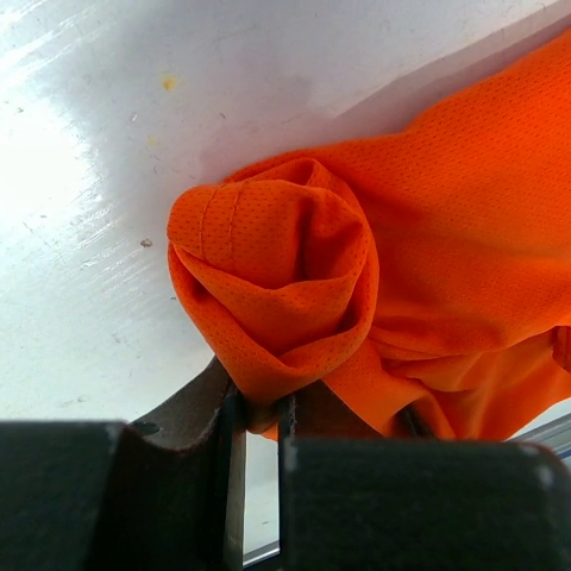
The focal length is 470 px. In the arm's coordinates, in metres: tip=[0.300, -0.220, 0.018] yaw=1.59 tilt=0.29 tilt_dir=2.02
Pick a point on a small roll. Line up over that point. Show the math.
Small roll: at (278, 274)
Where the gripper would land: (261, 315)
Offset right in the image ~ -0.001 m
Offset up in the image ~ 0.046 m
Image right, in the arm's axes = (cos(yaw), sin(yaw)) = (cos(1.59), sin(1.59)) = (-0.019, 1.000)
Image up, in the arm's axes = (-sin(yaw), cos(yaw)) = (-1.000, -0.019)
Move = offset right * image right + offset up * image up = -0.001 * (-0.019, 1.000) + 0.046 * (-1.000, -0.019) = (-0.046, -0.002) m
Goal = tip + move = (0.300, -0.220) + (-0.046, -0.002) = (0.254, -0.222) m
Length of the move = sqrt((-0.046)**2 + (-0.002)**2) = 0.046 m
Lined up before the move (within 0.02 m)? 0.046 >= 0.02, so no
